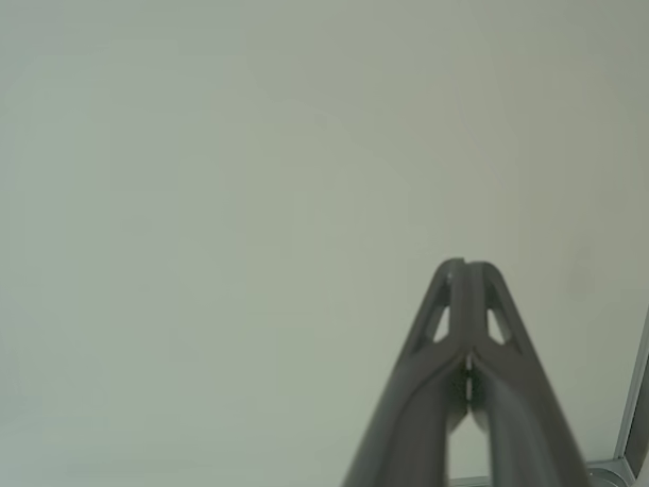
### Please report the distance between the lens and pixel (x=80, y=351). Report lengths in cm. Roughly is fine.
~90 centimetres

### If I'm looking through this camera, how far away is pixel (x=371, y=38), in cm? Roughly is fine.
~64 centimetres

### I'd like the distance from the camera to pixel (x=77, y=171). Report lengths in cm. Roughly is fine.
~75 centimetres

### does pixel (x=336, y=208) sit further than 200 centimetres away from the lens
no

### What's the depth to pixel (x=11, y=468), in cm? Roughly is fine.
~104 centimetres

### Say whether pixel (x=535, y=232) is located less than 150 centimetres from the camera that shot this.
yes

